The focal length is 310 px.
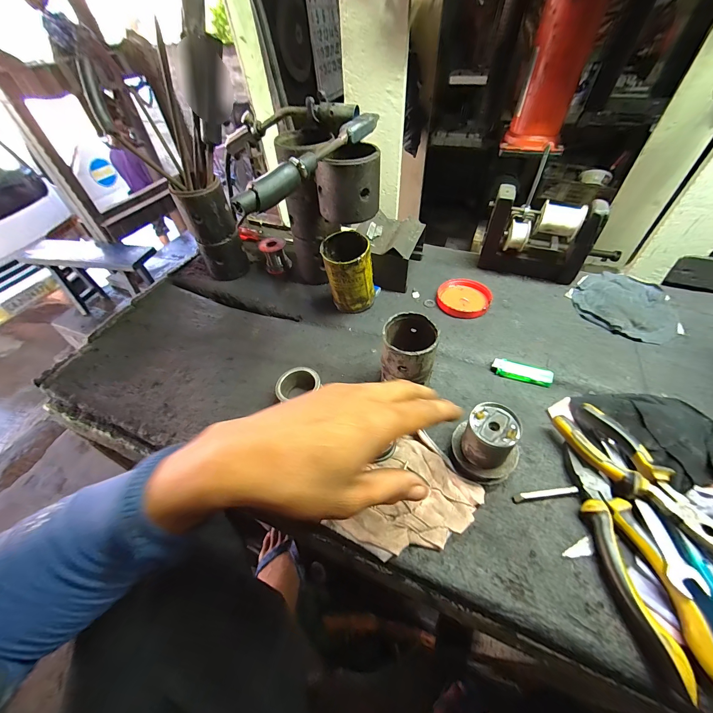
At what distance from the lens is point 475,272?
0.603 m

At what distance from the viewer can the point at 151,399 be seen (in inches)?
18.22

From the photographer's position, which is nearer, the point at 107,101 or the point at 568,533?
the point at 568,533

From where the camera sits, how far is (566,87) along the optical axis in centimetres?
61.3

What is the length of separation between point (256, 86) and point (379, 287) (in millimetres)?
401

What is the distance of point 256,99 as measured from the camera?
1.774 feet

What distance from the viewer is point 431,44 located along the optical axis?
0.761 m

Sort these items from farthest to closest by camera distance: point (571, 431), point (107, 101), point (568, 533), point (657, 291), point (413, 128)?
point (107, 101), point (413, 128), point (657, 291), point (571, 431), point (568, 533)

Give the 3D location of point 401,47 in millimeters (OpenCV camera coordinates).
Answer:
(81, -561, 561)

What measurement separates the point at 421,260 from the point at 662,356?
1.371 ft

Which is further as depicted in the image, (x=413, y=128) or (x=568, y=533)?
(x=413, y=128)

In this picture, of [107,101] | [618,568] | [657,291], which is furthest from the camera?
[107,101]

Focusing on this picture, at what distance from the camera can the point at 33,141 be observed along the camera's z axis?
1.795m

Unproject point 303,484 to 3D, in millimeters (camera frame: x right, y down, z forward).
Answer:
(-29, 71, 170)

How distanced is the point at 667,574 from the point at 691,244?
686 mm

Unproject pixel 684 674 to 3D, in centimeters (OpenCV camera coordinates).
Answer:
(24.7, 23.9, 23.2)

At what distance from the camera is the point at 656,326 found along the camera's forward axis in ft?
1.620

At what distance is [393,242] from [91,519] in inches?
19.73

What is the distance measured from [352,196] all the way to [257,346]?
0.276 metres

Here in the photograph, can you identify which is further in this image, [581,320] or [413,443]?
[581,320]

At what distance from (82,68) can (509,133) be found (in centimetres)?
245.2

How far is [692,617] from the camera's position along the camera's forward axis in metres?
0.253

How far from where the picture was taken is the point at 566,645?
0.265 m
